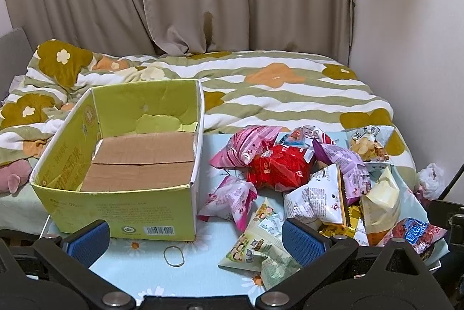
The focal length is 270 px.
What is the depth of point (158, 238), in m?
0.378
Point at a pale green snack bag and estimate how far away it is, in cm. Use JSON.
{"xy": [259, 250], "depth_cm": 31.2}
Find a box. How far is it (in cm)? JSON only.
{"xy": [137, 182], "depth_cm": 49.1}
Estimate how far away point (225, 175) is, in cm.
49.2
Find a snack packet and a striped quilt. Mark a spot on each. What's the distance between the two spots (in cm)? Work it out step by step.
Snack packet: at (231, 200), depth ≈ 37.4 cm
Striped quilt: at (285, 89), depth ≈ 107.0 cm
Difference in the image plane ≈ 48.1 cm
Depth difference = 107.0 − 37.4 = 69.6 cm
Total distance = √(difference in the image plane² + depth difference²) = √(48.1² + 69.6²) = 84.6 cm
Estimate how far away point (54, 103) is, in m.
1.103
